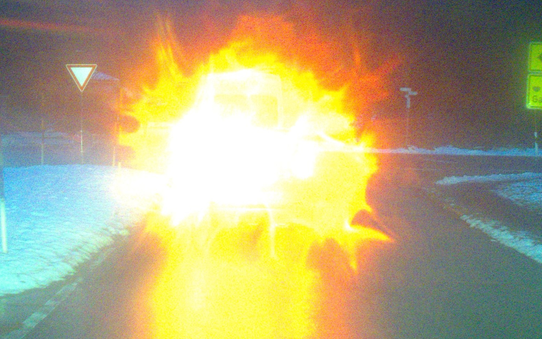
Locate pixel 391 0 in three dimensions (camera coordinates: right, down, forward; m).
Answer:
(6.68, -9.27, 67.44)

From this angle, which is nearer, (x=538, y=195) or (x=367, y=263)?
(x=367, y=263)

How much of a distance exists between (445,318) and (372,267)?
3.74 m

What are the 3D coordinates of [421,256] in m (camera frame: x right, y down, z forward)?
(1.89, 1.08, 15.25)

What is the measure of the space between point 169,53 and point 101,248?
19.2m

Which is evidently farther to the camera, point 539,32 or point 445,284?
point 539,32

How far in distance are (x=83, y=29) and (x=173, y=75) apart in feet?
8.94

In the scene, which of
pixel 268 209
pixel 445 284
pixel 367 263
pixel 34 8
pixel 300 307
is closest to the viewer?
pixel 300 307

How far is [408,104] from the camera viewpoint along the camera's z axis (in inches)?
2775

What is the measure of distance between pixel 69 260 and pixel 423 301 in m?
3.74

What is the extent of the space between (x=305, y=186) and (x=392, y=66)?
54514mm

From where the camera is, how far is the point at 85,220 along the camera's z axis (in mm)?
16907

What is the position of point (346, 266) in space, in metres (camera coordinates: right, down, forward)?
(0.85, 1.09, 13.74)

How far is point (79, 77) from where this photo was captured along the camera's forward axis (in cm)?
3298

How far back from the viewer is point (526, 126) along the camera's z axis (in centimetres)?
2469

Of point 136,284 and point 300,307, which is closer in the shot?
point 300,307

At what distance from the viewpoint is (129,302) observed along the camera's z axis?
35.3ft

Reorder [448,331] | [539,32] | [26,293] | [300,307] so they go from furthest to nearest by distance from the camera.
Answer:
[539,32], [26,293], [300,307], [448,331]

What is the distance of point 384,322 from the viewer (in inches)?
389

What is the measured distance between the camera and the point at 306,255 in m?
15.5

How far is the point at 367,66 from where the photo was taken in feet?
227

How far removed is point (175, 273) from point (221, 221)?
9.96ft

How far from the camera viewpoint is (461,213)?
2190 cm
